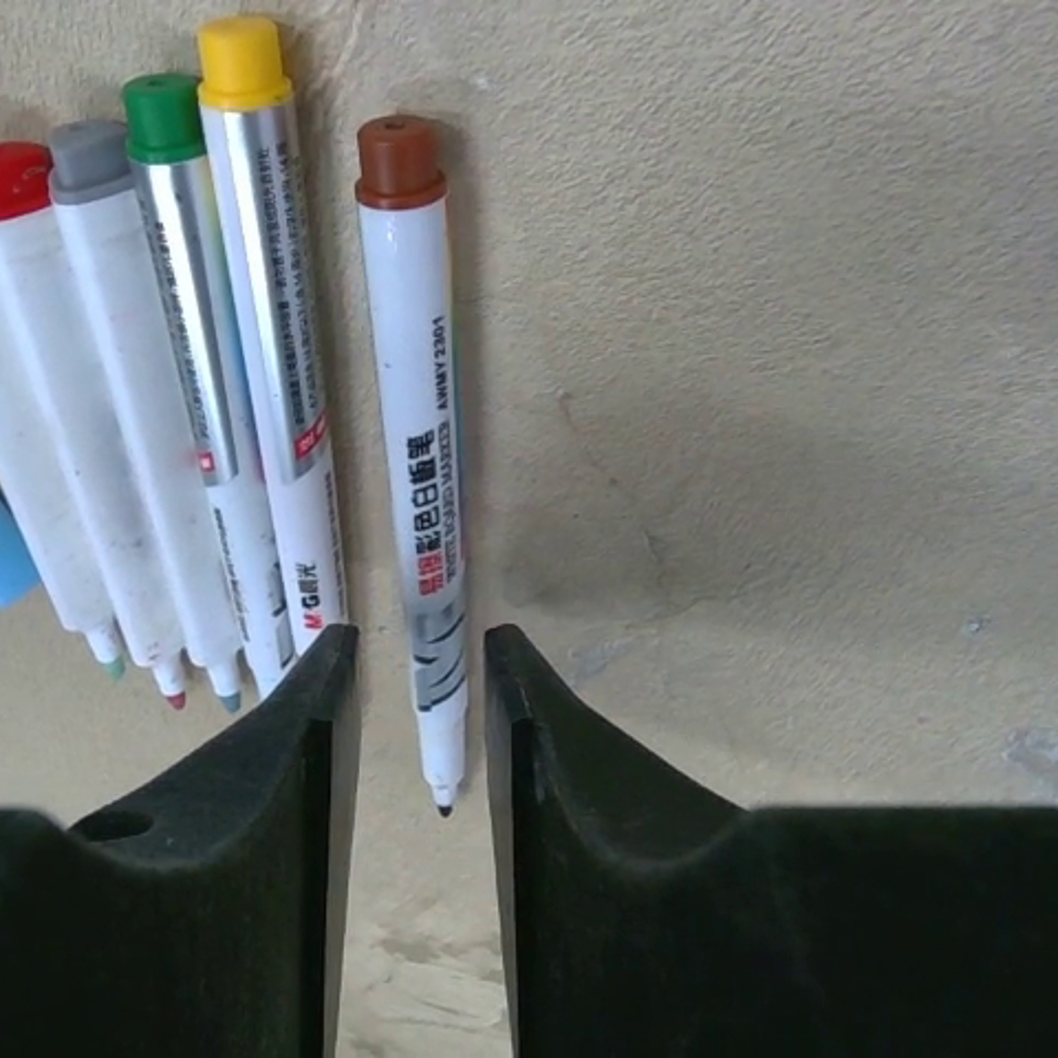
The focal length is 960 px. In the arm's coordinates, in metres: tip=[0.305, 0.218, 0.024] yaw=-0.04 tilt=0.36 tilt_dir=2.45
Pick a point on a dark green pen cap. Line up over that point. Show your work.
Dark green pen cap: at (164, 93)
Where the gripper would land: (424, 637)
Gap right in the image ~ -0.030 m
Gap up in the image ~ 0.079 m
Image right, in the arm's axes = (cos(yaw), sin(yaw)) = (cos(-0.04), sin(-0.04)) = (0.999, -0.040)
Image up, in the arm's axes = (-sin(yaw), cos(yaw)) = (0.040, 0.999)
Move = gap right * image right + gap up * image up = -0.030 * (0.999, -0.040) + 0.079 * (0.040, 0.999) = (-0.027, 0.080) m
Goal = tip + move = (0.305, 0.218) + (-0.027, 0.080) = (0.278, 0.298) m
Distance to move = sqrt((-0.027)**2 + 0.080**2) = 0.084 m
Already lined up (within 0.02 m)? 0.084 >= 0.02, so no
